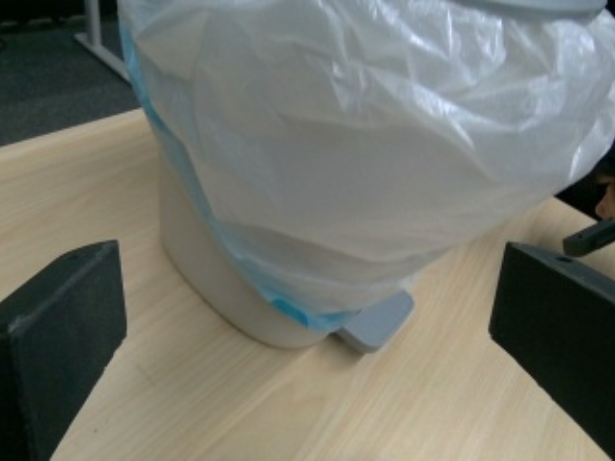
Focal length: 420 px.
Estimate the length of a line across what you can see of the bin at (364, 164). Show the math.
Actual span ~ 22.9 cm
Opposite edges: (162, 174), (585, 174)
Span in the image = 585 - 162 = 423 px
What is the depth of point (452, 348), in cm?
34.1
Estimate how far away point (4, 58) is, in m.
1.78
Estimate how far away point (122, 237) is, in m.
0.35
